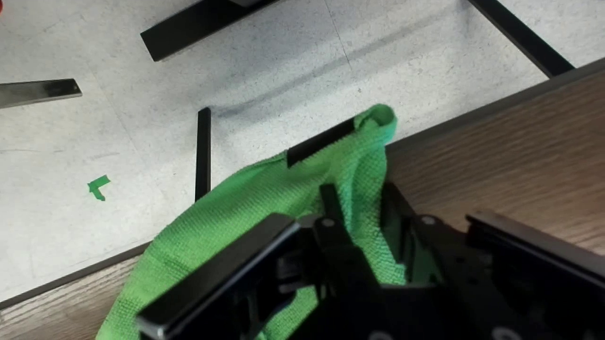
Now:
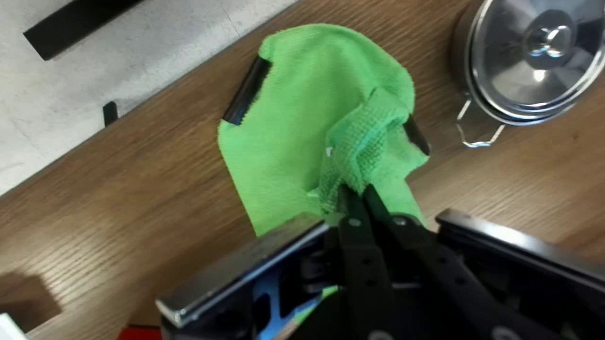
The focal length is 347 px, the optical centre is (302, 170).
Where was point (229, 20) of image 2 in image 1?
[339, 38]
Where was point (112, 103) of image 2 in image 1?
[207, 108]
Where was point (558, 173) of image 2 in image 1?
out of view
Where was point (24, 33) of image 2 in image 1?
[141, 33]
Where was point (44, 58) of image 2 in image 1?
[154, 59]
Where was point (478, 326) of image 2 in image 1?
on the gripper
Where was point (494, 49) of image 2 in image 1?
out of view
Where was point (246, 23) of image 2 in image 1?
[356, 44]
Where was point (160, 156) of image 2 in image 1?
hidden
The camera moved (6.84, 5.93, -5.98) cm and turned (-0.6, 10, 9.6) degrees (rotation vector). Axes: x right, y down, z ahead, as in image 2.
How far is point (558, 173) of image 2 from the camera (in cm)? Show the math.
In image 1: out of view, so can't triangulate
Depth by eye ≈ 28.0 cm
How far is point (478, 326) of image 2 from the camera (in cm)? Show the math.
In image 1: it moves with the camera, so can't triangulate
Depth by eye ≈ 7.1 cm
